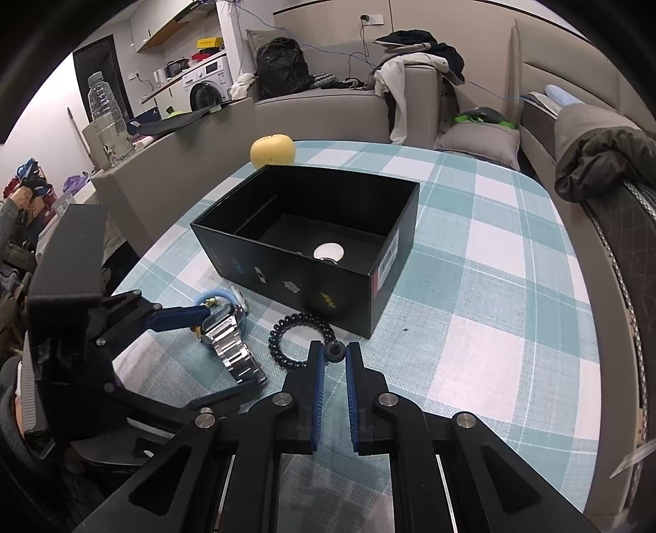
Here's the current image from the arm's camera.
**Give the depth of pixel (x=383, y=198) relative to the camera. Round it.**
22 centimeters, roughly.

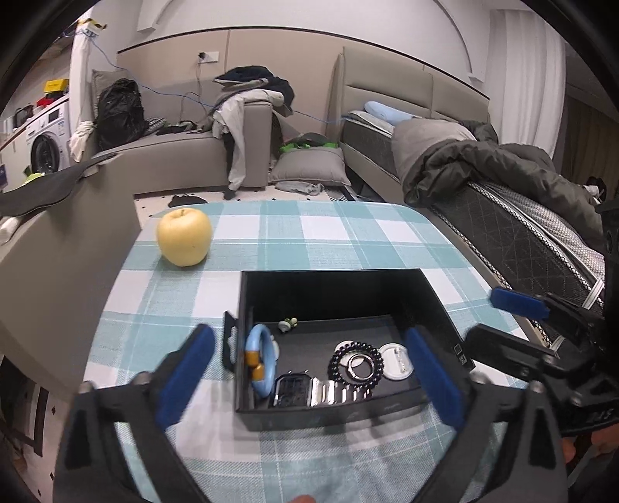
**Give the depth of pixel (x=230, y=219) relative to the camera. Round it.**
39 centimeters, roughly.

